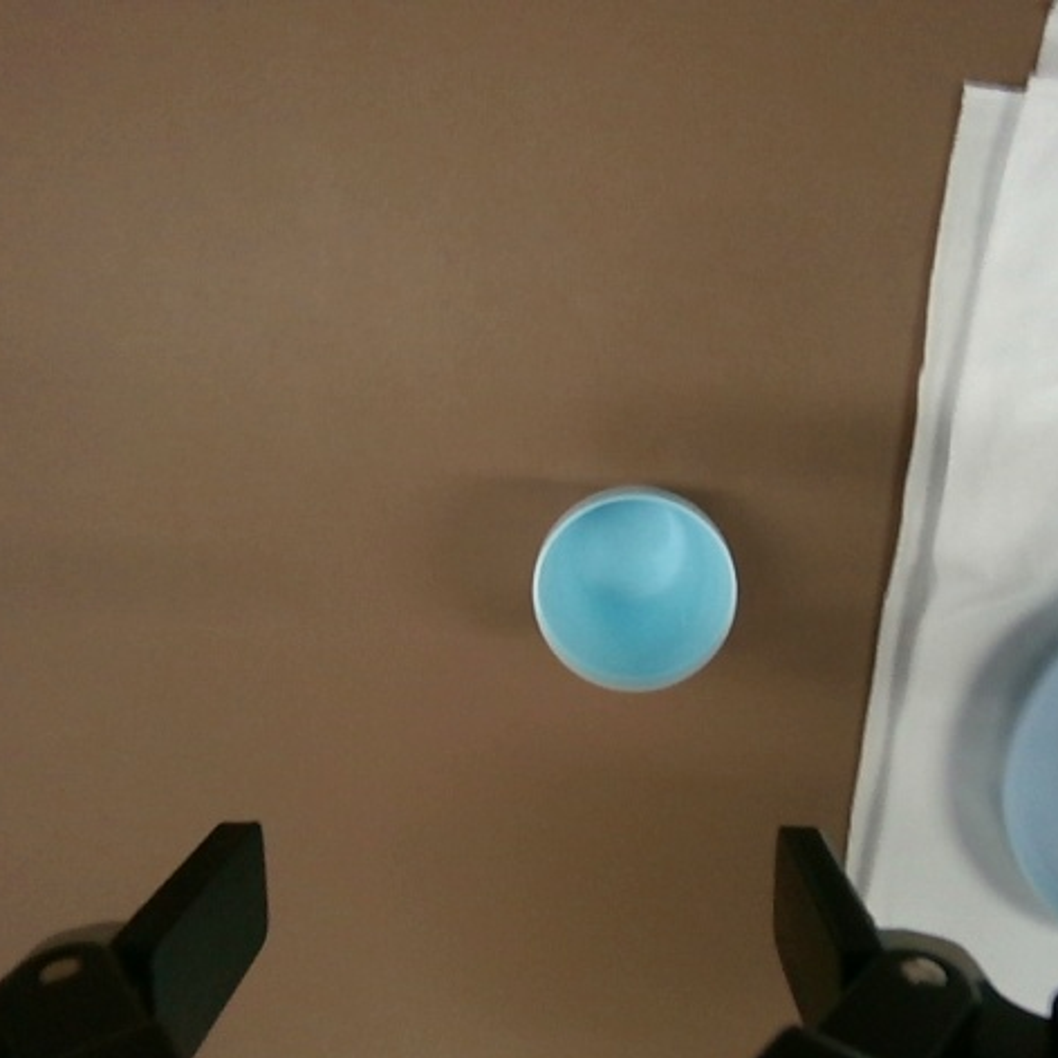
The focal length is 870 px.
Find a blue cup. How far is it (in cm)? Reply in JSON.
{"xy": [635, 581], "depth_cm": 39.7}
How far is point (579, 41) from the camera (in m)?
0.361
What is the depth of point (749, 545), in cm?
40.3
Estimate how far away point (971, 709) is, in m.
0.413
